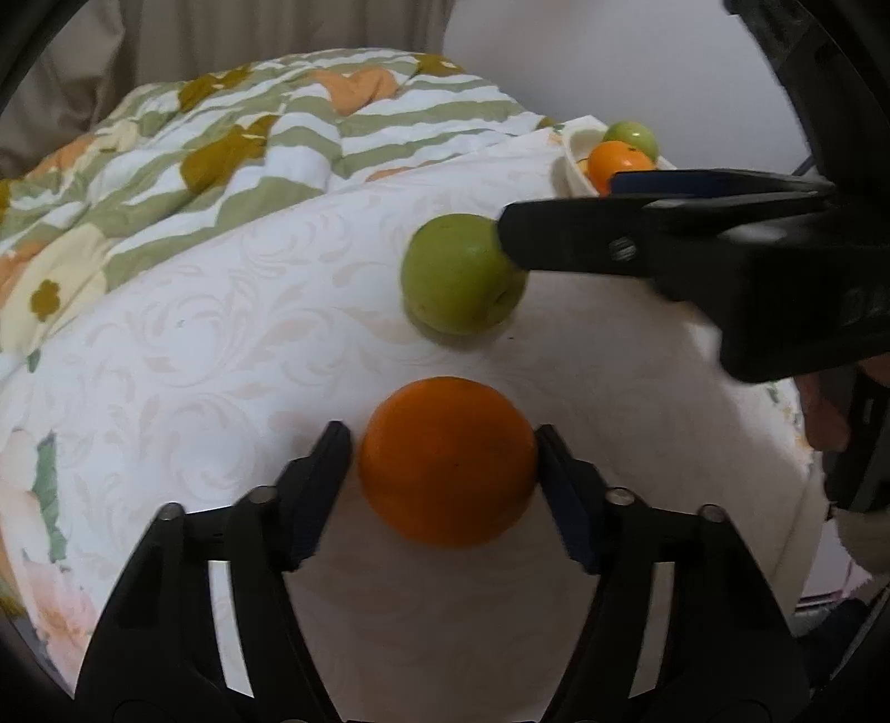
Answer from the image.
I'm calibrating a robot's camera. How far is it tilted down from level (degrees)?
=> 63
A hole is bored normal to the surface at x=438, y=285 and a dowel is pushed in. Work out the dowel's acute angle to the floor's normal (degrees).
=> 64
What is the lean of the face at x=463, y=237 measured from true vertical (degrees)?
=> 78
